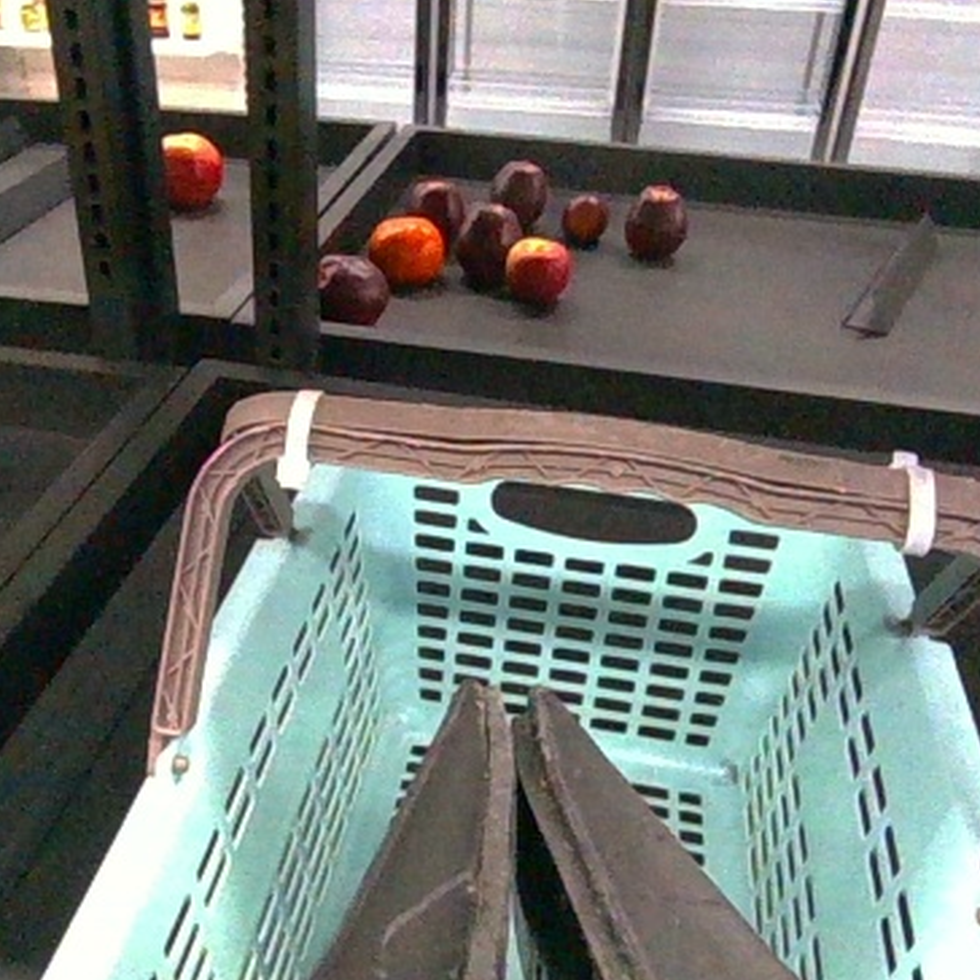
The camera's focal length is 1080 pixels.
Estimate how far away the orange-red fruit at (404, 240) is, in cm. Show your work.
Actual size ≈ 8.0 cm
Edges: (401, 216), (410, 285)
Size in pixels = sqrt((410 - 401)^2 + (285 - 216)^2) = 70 px
Distance from the camera = focal length * actual size / size in pixels = 1080 * 8.0 / 70 = 123.4 cm
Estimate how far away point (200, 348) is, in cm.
98.6
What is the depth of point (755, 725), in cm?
58.8
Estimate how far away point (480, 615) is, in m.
0.609
